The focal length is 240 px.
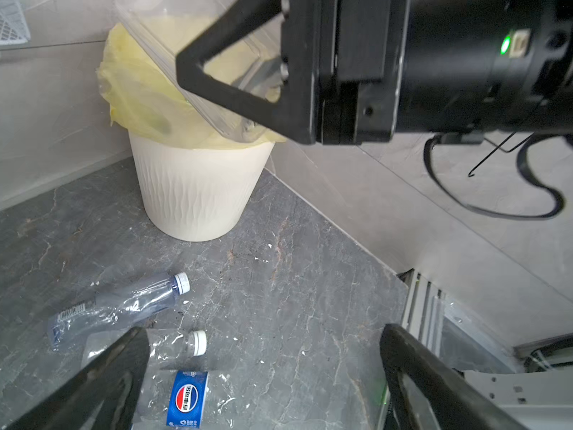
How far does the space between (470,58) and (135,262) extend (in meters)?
0.492

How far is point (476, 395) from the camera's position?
0.067 m

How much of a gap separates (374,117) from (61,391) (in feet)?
0.404

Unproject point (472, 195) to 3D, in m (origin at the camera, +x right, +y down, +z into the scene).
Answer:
(0.373, -0.039, 0.518)

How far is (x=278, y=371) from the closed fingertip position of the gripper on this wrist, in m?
0.377

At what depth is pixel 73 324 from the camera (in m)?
0.302

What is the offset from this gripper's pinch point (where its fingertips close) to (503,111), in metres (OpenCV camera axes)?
(0.099, -0.087, 0.011)

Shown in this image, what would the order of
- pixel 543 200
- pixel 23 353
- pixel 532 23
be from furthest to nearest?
pixel 543 200 > pixel 23 353 > pixel 532 23

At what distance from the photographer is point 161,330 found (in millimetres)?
376

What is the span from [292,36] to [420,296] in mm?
685

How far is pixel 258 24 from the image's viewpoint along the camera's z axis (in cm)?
10.2

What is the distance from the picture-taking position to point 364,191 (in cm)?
64.0

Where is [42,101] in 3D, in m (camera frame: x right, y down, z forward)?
(-0.413, -0.180, 0.364)

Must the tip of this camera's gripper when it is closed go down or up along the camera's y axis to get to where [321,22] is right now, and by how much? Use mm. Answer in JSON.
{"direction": "up", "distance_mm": 110}

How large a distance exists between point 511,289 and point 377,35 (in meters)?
0.708

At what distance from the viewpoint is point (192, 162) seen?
311mm

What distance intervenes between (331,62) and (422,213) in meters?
0.588

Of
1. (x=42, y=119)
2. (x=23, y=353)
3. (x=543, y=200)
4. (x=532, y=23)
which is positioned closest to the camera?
(x=532, y=23)

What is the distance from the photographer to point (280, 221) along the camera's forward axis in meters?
0.601

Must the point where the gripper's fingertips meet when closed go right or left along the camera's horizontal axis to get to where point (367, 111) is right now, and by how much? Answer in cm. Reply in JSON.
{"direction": "right", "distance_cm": 3.9}

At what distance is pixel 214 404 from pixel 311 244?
352 millimetres

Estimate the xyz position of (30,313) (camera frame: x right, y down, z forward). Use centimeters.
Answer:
(-37.4, 13.5, 32.7)

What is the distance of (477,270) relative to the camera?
0.595 m

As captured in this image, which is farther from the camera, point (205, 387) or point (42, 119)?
point (42, 119)

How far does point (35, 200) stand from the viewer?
408mm

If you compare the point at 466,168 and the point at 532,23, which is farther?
the point at 466,168

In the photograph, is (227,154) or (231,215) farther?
(231,215)
